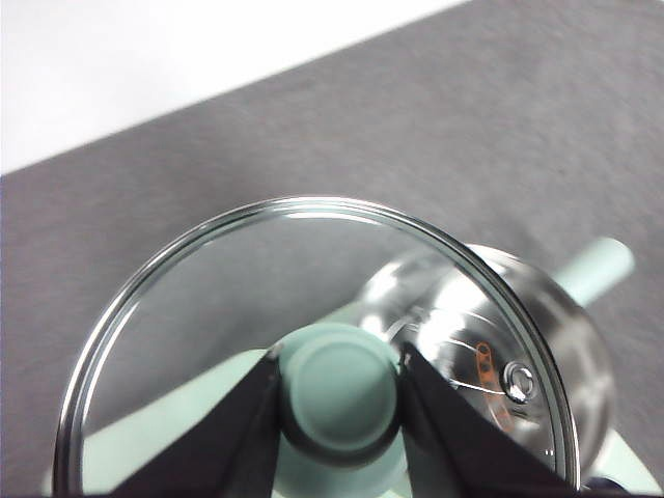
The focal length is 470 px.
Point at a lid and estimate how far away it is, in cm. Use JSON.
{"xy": [203, 342], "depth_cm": 39.7}
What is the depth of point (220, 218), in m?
0.17
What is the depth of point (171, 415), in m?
0.32
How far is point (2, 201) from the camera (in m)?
0.47
